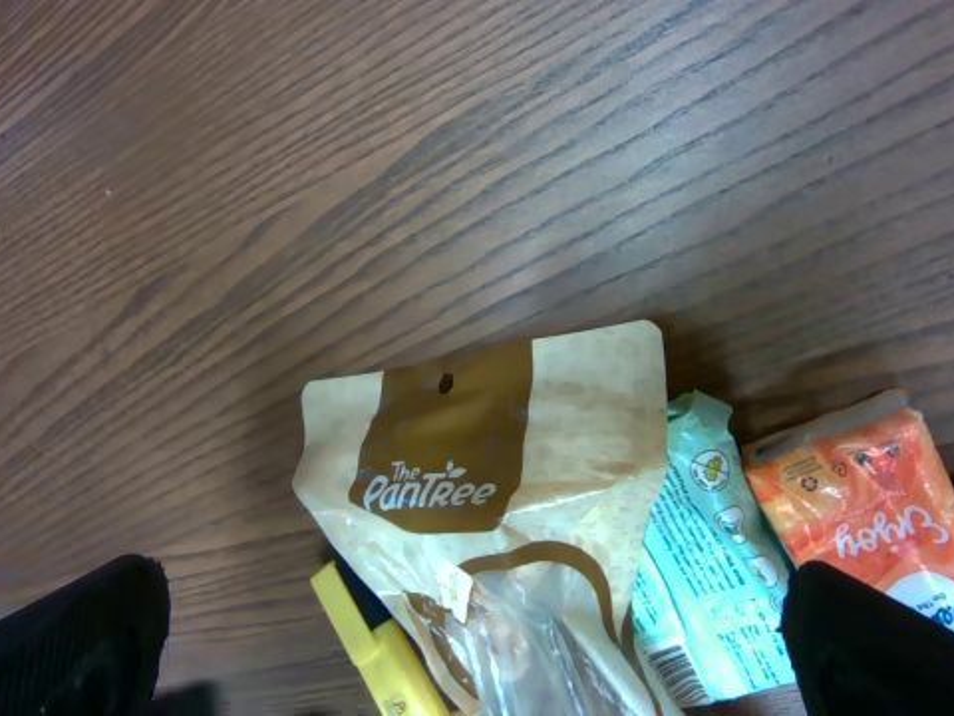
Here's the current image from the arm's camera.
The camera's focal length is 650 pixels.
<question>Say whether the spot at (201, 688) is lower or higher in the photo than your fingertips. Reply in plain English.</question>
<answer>In the photo, the spot at (201, 688) appears lower than the fingertips.</answer>
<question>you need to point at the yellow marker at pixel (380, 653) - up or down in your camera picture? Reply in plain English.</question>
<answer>In the wrist camera image, pointing straight at the yellow marker at pixel (380, 653) requires the gripper to move down.</answer>
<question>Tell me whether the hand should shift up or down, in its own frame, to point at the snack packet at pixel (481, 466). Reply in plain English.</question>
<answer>For pointing at the snack packet at pixel (481, 466), the required vertical shift in gripper coordinates is down.</answer>
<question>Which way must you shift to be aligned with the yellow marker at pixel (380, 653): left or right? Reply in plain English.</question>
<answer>With respect to the fingers, the yellow marker at pixel (380, 653) is located on the left.</answer>
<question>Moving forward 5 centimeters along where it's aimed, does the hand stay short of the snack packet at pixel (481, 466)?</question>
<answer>yes</answer>
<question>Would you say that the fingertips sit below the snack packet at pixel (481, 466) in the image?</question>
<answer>Yes.</answer>
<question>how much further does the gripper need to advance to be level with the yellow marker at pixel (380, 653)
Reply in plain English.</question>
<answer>Counting only the direction the gripper points, the yellow marker at pixel (380, 653) is ahead of the jaw tips by 11.4 centimeters.</answer>
